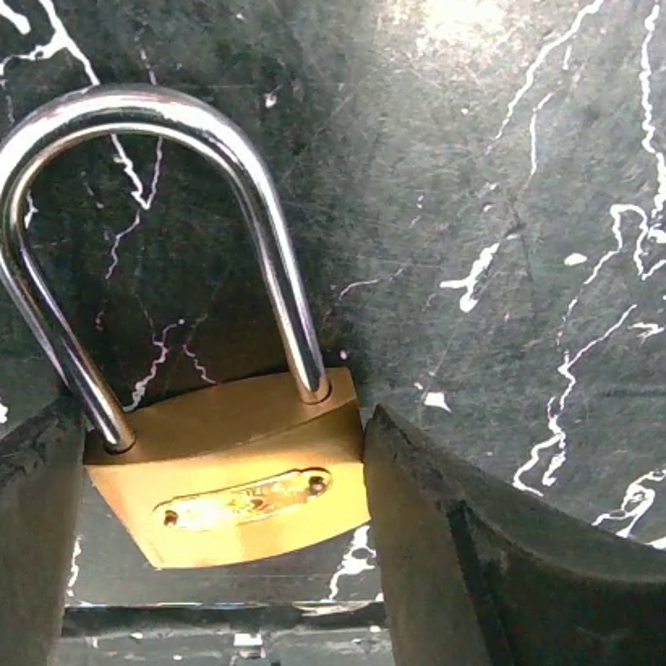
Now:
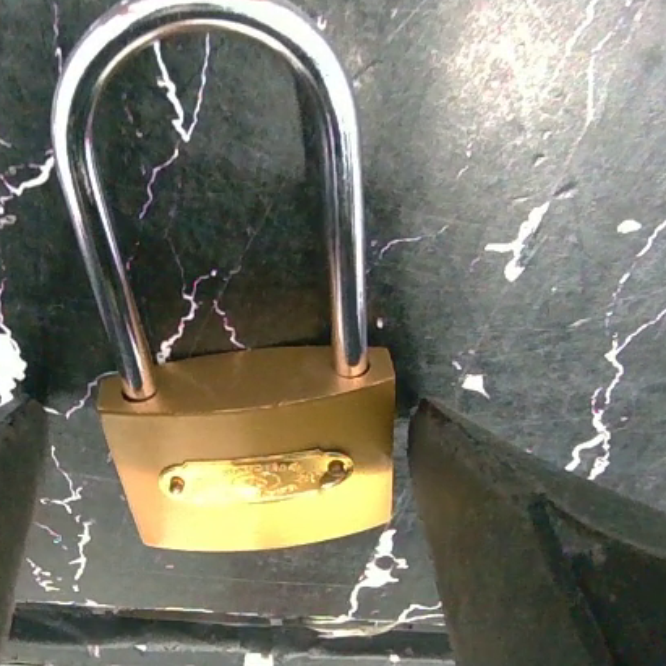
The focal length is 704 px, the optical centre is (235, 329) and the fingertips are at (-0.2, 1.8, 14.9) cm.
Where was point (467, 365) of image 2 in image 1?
[428, 385]
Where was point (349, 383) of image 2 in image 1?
[313, 409]
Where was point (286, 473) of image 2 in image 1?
[270, 495]
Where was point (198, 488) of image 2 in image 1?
[190, 518]
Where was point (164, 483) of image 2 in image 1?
[158, 518]
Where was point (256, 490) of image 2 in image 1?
[245, 512]
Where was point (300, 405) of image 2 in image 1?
[271, 437]
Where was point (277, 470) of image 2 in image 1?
[261, 493]
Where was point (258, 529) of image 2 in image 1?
[250, 543]
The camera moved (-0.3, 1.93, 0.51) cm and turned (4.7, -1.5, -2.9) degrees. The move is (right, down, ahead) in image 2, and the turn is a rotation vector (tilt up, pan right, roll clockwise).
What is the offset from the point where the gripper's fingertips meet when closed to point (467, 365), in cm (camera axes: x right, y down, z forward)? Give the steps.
Same point in image 1: (428, 385)
Lens distortion: small
With the camera's turn undone = (428, 385) rotated by (-4.7, 1.5, 2.9) degrees = (446, 455)
Shift in y = 455 - 365 = 90 px
Pixels from centre = 455 - 329 = 126 px
Depth = (focal length · move down - pixels from centre · move ahead) / shift = (704 · 1.93 - 126 · 0.51) / 90 = (1358.72 - 64.26) / 90 = 1294.46 / 90 = 14.4 cm
Right of the camera = (x - centre x) · depth / focal length = (467 - 235) · 14.4 / 704 = 4.7 cm
Down from the camera = (y - centre y) · depth / focal length = (365 - 329) · 14.4 / 704 = 0.7 cm
Offset = (right, down, depth) - fingertips = (4.7, 0.7, 14.4) - (-0.2, 1.8, 14.9) = (4.9, -1.1, -0.5) cm
Between the fingers? no
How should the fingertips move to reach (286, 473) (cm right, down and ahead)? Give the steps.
Same point in image 1: (270, 495)
Lens distortion: small
With the camera's turn undone = (270, 495) rotated by (-4.7, 1.5, 2.9) degrees = (279, 560)
Shift in y = 560 - 473 = 87 px
Pixels from centre = 560 - 329 = 231 px
Depth = (focal length · move down - pixels from centre · move ahead) / shift = (704 · 1.93 - 231 · 0.51) / 87 = (1358.72 - 117.81) / 87 = 1240.91 / 87 = 14.3 cm
Right of the camera = (x - centre x) · depth / focal length = (286 - 235) · 14.3 / 704 = 1.0 cm
Down from the camera = (y - centre y) · depth / focal length = (473 - 329) · 14.3 / 704 = 2.9 cm
Offset = (right, down, depth) - fingertips = (1.0, 2.9, 14.3) - (-0.2, 1.8, 14.9) = (1.2, 1.1, -0.6) cm
Between the fingers? yes
